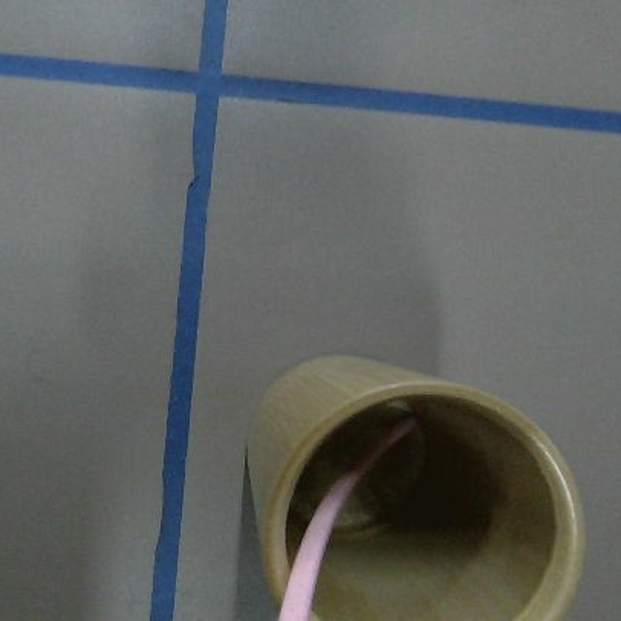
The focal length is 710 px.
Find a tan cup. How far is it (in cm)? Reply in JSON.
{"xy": [484, 574], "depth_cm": 23.3}
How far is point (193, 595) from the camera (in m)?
0.307
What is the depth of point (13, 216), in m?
0.310
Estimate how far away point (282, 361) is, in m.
0.312
